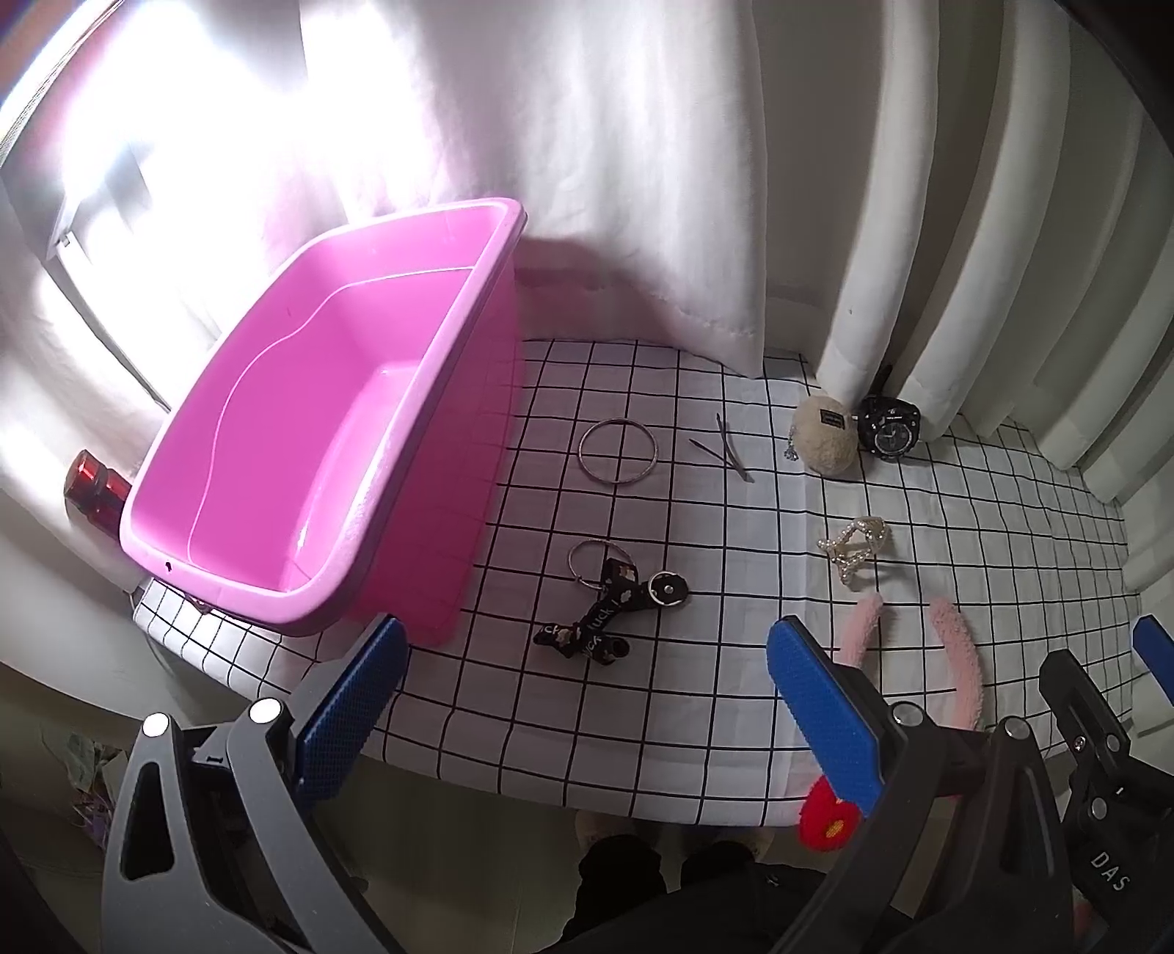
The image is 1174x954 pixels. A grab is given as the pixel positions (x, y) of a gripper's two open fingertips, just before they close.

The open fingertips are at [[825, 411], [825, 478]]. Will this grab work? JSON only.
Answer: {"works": false, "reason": "blocked"}

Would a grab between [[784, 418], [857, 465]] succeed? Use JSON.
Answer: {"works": true}

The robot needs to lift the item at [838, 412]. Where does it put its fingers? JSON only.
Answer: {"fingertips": [[781, 418], [860, 466]]}

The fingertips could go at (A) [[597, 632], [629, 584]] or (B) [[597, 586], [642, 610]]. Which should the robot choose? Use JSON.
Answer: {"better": "B", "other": "too_narrow"}

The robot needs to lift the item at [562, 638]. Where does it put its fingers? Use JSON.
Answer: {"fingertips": [[560, 606], [646, 626]]}

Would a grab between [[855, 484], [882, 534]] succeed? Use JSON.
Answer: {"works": false, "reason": "slips"}

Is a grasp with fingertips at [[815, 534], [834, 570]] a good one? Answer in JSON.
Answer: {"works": false, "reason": "slips"}

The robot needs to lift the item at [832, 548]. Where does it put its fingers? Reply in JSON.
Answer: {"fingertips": [[846, 519], [868, 558]]}

